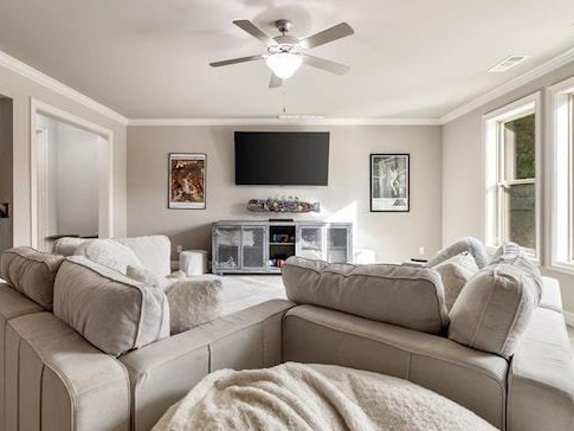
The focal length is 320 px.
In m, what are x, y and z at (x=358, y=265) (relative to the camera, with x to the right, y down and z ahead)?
(0.30, 0.21, 1.39)

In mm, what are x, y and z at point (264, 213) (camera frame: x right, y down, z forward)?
(-370, -40, 5169)

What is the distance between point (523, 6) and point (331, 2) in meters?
1.28

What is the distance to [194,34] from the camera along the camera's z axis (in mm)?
2397

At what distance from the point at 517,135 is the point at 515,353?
11.6 feet

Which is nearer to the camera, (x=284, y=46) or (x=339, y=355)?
(x=339, y=355)

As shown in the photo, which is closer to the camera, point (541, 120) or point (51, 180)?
point (541, 120)

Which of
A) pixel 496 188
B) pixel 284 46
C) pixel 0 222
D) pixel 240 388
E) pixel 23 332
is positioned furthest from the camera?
pixel 496 188

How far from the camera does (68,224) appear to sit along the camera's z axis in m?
5.39

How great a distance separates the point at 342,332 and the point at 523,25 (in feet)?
8.77

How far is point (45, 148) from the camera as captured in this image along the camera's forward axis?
4987 millimetres

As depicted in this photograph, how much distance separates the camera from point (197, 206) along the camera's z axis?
16.8ft

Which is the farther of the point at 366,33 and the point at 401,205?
the point at 401,205

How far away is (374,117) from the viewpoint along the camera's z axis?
4971mm

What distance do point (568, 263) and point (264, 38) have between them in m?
3.27

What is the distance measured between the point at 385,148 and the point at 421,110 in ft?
2.53

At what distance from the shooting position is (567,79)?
2.90 metres

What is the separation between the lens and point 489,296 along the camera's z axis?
1.04m

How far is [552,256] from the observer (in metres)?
3.14

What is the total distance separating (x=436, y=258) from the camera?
7.46 feet

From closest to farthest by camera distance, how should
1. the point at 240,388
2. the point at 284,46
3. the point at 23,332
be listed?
the point at 240,388
the point at 23,332
the point at 284,46

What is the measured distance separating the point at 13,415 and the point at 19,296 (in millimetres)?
537

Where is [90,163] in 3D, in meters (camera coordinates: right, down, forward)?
(-3.34, -0.88, 5.32)
